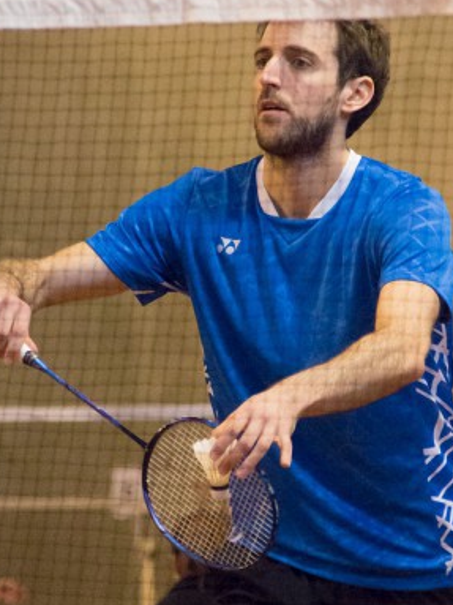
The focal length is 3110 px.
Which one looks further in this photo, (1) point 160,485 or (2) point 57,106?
(2) point 57,106

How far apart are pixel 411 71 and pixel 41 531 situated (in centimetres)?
297

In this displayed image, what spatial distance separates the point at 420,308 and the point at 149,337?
34.1 ft

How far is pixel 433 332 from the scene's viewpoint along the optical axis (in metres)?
6.20

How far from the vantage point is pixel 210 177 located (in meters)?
6.71

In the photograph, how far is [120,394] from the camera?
1623 cm

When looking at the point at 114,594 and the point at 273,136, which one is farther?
the point at 114,594

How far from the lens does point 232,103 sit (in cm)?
1580

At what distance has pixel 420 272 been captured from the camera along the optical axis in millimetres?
5962

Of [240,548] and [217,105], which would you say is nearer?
[240,548]

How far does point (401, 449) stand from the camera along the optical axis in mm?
6183

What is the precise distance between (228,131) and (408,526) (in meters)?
10.2

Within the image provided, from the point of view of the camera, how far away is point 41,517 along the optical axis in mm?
15868

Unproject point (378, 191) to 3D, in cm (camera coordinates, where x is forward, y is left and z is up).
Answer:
(631, -31, 22)

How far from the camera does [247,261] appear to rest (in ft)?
20.8

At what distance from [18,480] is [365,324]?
1005 centimetres

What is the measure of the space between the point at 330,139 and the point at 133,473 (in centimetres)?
924

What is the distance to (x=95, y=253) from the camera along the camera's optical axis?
6.66 m

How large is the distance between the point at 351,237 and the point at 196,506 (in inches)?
26.2

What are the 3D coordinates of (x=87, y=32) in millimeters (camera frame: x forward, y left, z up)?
(16122, 719, 1398)

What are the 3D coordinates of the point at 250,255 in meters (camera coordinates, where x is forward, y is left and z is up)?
(6.34, -0.05, 0.10)
